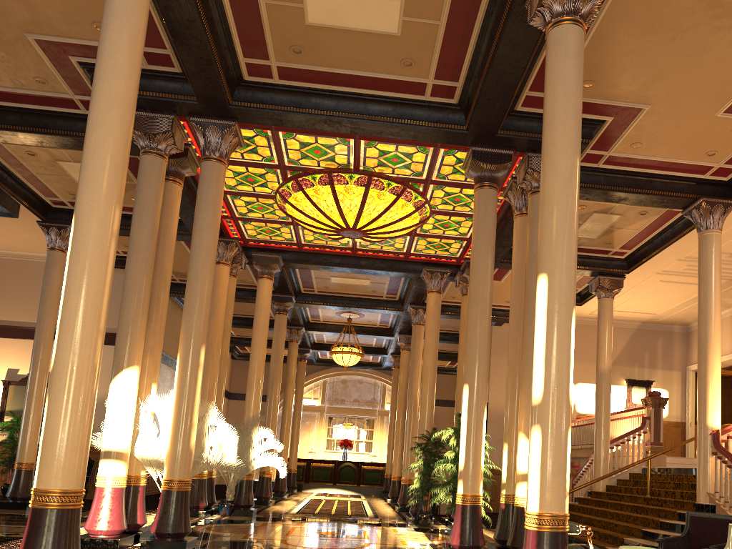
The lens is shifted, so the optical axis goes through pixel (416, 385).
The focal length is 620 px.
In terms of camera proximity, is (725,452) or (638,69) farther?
(725,452)

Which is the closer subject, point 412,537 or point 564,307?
point 564,307

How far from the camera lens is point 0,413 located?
1577 cm

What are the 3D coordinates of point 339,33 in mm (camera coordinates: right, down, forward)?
(-933, -4106, 7249)

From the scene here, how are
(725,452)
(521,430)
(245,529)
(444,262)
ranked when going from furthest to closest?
1. (444,262)
2. (245,529)
3. (725,452)
4. (521,430)

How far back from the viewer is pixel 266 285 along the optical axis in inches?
560

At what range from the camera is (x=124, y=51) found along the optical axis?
17.2 ft

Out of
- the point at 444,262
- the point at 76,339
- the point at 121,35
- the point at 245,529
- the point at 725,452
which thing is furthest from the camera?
the point at 444,262

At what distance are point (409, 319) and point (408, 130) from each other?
441 inches

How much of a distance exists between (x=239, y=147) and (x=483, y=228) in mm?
3799

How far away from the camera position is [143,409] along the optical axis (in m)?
8.69

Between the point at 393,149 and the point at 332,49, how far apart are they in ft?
7.81

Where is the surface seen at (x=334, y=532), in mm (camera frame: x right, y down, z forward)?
(-1418, 2671, 11297)

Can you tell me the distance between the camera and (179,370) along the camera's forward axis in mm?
8305

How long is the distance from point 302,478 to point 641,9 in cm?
2286

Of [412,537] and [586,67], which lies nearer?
[586,67]

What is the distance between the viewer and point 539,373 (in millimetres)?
5324

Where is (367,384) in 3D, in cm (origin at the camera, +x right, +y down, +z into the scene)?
(-235, -5, 3050)

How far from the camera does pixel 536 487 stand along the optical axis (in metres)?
5.18

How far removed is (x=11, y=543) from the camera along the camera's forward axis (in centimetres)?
796

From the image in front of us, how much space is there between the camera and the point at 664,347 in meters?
20.3

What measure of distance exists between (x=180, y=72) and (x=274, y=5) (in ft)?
6.51

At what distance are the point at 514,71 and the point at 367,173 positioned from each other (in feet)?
12.2
